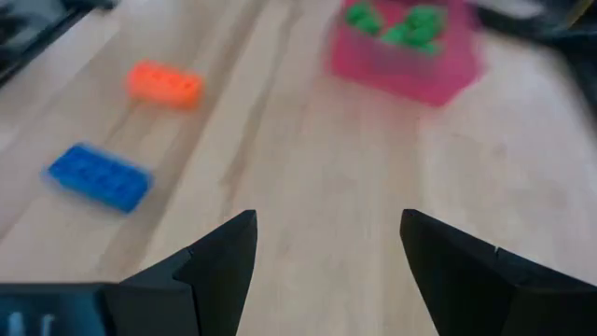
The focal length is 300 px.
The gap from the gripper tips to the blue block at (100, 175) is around 198 mm.
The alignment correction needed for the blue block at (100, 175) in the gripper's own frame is 161 mm left and 27 mm down.
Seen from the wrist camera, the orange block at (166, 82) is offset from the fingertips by 140 mm left.
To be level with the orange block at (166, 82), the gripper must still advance 205 mm.
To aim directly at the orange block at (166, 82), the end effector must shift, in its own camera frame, up.
